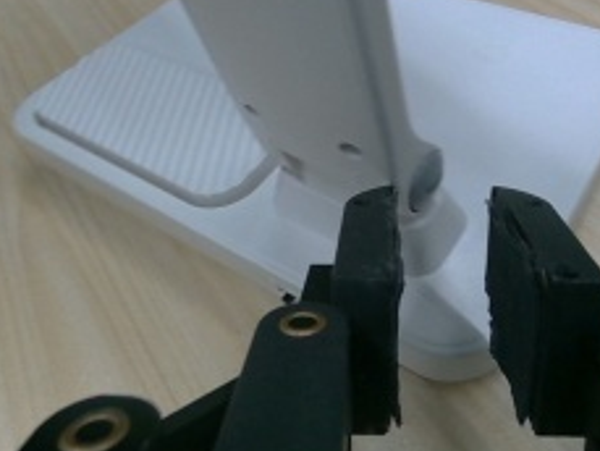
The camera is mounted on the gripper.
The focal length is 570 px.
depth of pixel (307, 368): 62 millimetres
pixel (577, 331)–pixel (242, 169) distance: 112 millimetres
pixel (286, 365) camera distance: 62 millimetres
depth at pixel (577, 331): 69 millimetres
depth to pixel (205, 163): 168 millimetres
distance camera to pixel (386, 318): 71 millimetres
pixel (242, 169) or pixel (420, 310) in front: Pixel (420, 310)
